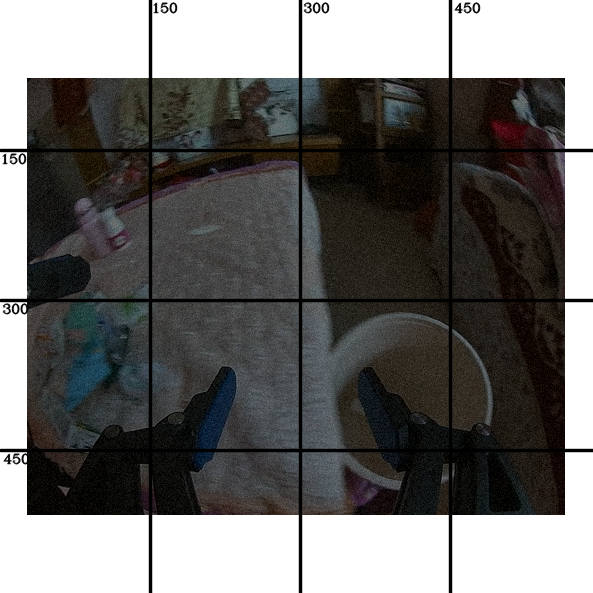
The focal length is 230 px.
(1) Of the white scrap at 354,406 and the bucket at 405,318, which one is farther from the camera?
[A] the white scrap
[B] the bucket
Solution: [A]
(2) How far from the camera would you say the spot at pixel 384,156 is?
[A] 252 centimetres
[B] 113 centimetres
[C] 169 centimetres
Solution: [B]
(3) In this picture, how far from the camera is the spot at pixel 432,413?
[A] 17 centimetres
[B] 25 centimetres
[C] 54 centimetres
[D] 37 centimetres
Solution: [D]
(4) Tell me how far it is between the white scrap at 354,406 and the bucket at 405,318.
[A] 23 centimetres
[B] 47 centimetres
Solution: [A]
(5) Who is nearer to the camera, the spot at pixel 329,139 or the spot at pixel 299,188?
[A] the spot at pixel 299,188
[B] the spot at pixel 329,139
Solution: [A]
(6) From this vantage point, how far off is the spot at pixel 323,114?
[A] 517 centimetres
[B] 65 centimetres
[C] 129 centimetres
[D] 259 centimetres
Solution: [C]
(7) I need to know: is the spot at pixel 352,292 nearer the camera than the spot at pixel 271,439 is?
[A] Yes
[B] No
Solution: [B]
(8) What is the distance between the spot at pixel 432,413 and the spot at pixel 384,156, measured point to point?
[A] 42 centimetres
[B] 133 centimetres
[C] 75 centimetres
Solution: [B]
